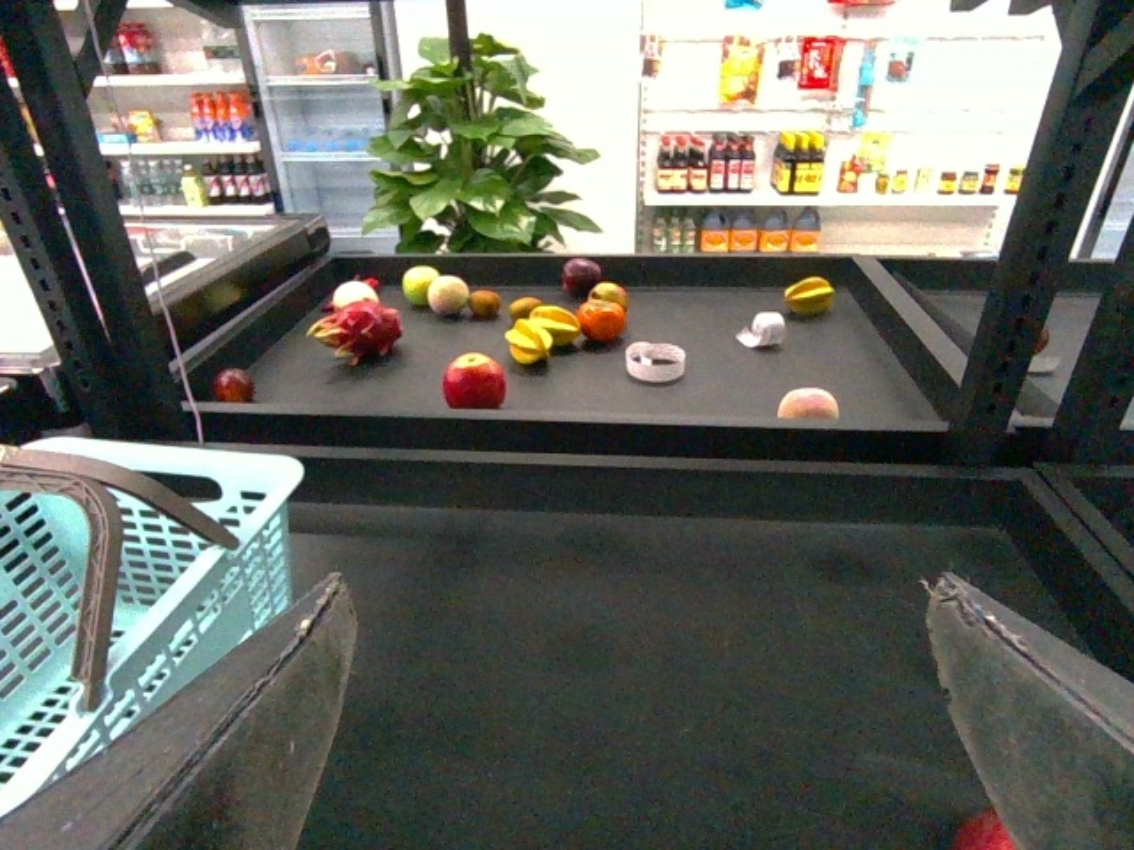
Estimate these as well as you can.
Work out how far the red apple seen at column 473, row 385 is from the camera's viewpoint. Measure in centimetres.
Answer:
around 103.3 cm
Does the dragon fruit seen at column 364, row 328 measure less than 30 cm from side to side? Return a boolean.
Answer:
true
Could you tell me how far apart the dragon fruit seen at column 364, row 328 and the tape roll seen at column 651, row 362 really are (centimetres)?
Answer:
around 49.2 cm
